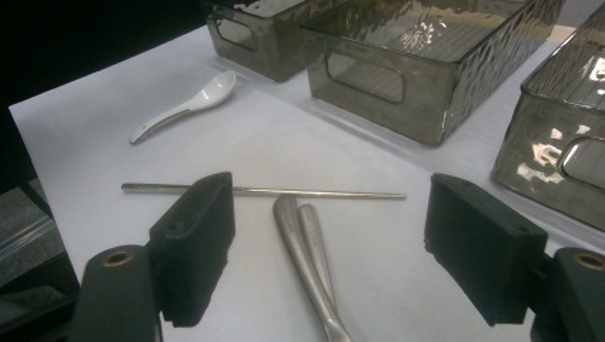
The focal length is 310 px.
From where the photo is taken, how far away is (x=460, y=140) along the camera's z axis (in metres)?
0.26

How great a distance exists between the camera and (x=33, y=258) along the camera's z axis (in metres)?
1.04

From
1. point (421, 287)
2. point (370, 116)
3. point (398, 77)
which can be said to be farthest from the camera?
point (370, 116)

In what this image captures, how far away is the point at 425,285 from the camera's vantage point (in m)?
0.18

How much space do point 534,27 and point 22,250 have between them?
148.9cm

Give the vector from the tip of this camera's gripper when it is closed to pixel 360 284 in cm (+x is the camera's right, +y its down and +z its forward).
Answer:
(2.7, 6.3, 7.7)

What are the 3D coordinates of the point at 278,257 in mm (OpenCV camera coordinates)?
(-16, 58, 210)

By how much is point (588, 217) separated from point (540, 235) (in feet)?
0.57

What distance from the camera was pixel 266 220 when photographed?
0.23m

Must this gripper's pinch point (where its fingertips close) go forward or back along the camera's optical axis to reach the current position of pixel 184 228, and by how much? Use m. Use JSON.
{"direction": "back", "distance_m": 0.044}

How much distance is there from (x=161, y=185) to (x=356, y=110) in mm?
192

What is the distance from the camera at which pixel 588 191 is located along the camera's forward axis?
17.9 cm

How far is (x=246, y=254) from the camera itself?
21.5 centimetres

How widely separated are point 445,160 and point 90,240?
0.29 metres

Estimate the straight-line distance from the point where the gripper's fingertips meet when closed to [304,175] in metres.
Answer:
0.15

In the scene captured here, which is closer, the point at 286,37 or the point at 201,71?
the point at 286,37

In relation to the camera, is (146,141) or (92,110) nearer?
(146,141)

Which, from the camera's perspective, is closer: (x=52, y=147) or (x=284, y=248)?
(x=284, y=248)

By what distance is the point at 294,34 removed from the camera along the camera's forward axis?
1.135ft

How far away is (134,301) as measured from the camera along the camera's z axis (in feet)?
0.17

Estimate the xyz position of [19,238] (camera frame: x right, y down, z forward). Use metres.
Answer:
(-1.022, 0.245, 1.113)

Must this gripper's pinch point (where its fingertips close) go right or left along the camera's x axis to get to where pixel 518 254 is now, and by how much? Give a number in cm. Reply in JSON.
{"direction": "right", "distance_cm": 3.8}

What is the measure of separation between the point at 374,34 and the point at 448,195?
335 millimetres

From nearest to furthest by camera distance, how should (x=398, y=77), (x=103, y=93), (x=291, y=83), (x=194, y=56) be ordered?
1. (x=398, y=77)
2. (x=291, y=83)
3. (x=103, y=93)
4. (x=194, y=56)

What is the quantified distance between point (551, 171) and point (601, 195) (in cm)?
2.6

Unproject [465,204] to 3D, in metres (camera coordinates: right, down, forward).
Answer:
(0.043, 0.009, 0.081)

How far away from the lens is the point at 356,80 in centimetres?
27.5
